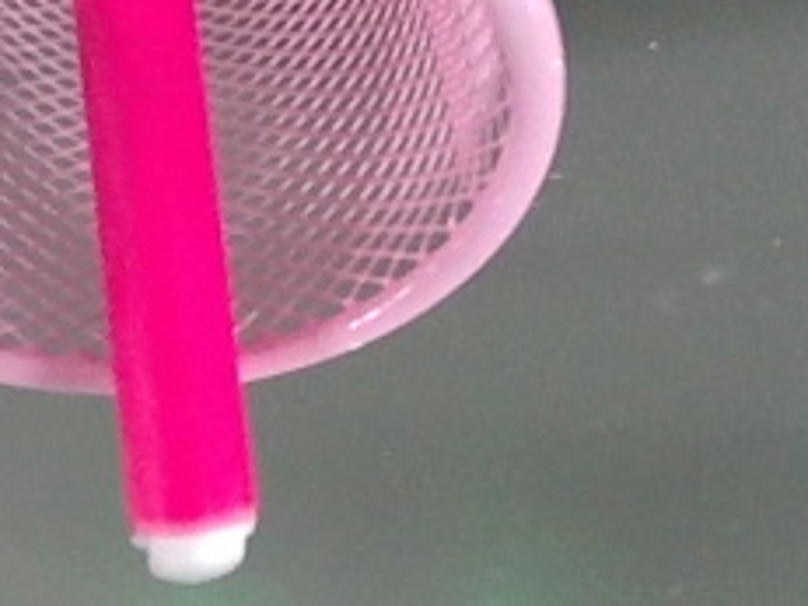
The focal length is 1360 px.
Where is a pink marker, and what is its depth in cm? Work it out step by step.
Position in the image: (152, 239)
Opposite edges: (95, 215), (223, 201)
Apparent span = sqrt((223 - 95)^2 + (215 - 201)^2) = 129 px
Actual span ≈ 1.5 cm
Distance from the camera = focal length * actual span / apparent span = 1360 * 1.5 / 129 = 15.8 cm
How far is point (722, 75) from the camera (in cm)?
27.1
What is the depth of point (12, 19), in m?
0.206
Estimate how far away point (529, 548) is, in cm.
44.2
